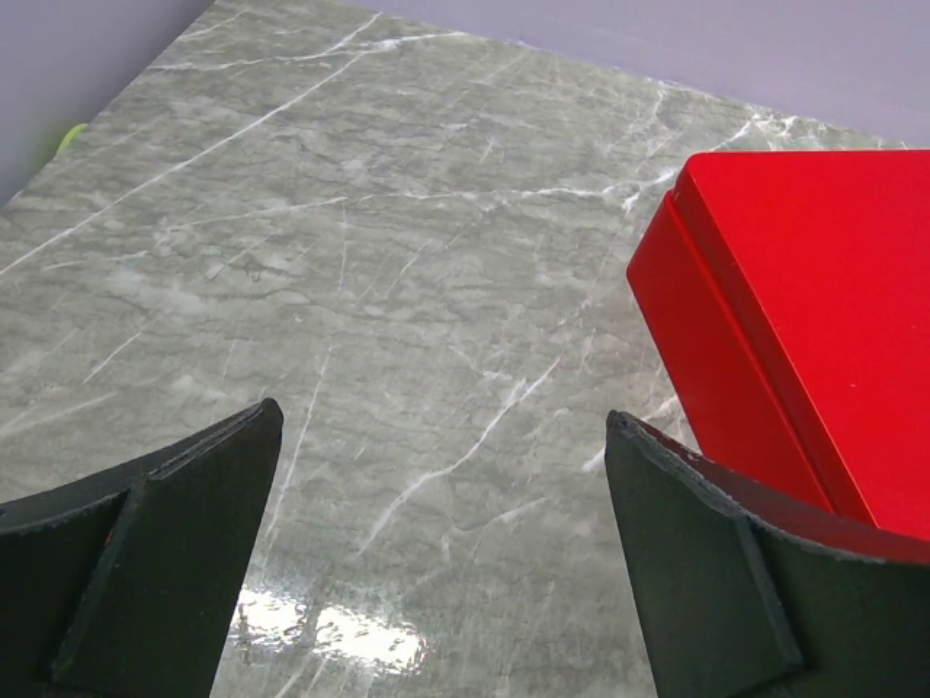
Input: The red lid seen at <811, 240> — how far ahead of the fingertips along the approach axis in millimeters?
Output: About 109 millimeters
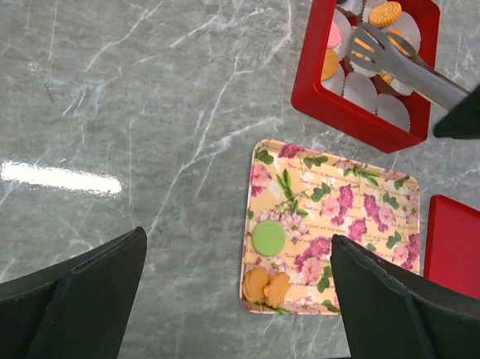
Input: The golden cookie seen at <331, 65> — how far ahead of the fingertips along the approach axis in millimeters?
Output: About 358 millimeters
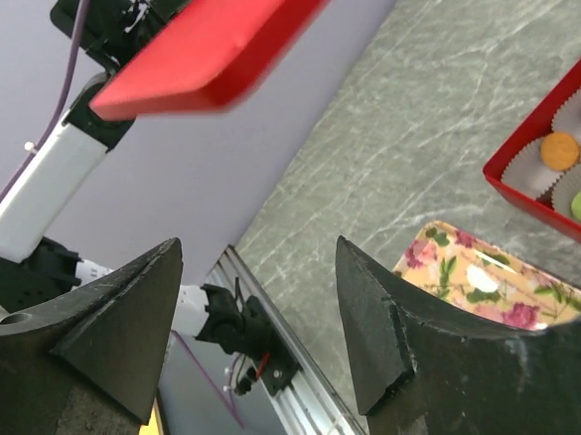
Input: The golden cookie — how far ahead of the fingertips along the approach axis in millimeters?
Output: About 239 millimeters
